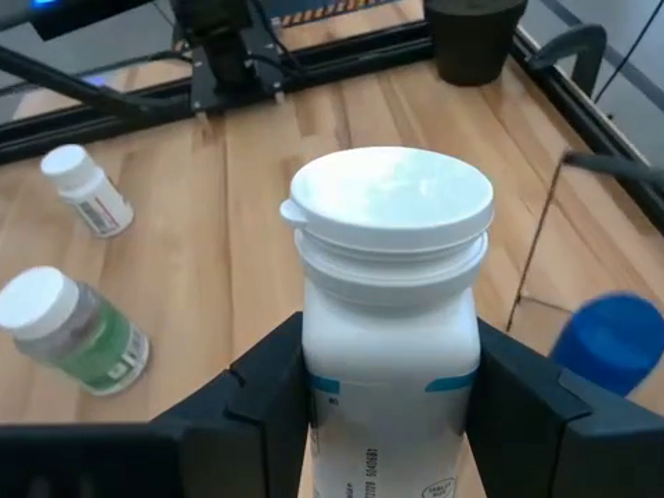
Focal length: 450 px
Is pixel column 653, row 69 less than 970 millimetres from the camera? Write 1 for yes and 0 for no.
0
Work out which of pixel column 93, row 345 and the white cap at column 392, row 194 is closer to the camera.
The white cap at column 392, row 194 is nearer.
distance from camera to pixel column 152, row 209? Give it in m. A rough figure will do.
I'd estimate 0.52 metres.
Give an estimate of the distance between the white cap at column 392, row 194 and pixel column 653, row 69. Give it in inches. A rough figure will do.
The distance is about 90 inches.
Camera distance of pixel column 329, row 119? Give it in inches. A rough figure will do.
About 22 inches.
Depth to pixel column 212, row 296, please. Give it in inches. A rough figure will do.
Its depth is about 17 inches.
